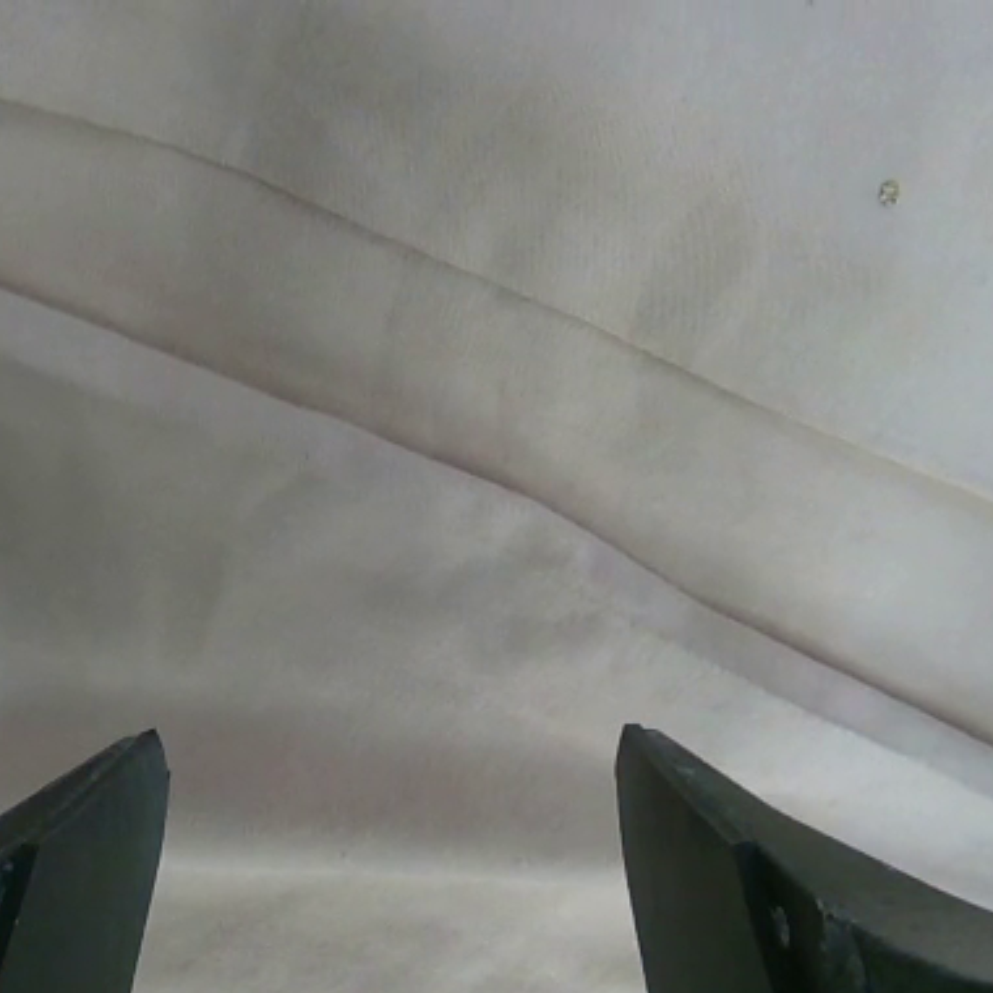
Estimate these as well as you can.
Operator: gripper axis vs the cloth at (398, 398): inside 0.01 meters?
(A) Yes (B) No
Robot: B
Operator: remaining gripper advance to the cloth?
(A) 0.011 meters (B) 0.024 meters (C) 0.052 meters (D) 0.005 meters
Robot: C
